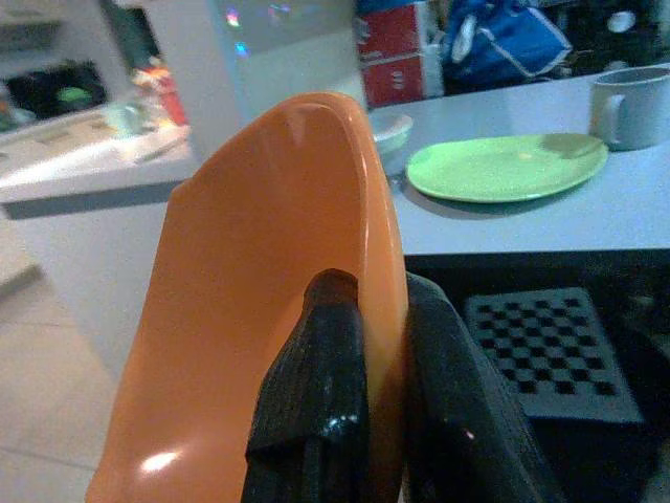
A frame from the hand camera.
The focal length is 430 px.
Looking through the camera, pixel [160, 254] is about 22 cm away.
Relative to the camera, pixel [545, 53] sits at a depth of 92 cm.
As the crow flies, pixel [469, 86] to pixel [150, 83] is 77 cm.
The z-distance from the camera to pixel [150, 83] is 104 cm.
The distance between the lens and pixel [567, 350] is 81 cm.
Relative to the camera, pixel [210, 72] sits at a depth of 52 cm.
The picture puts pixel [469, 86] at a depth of 98 cm.
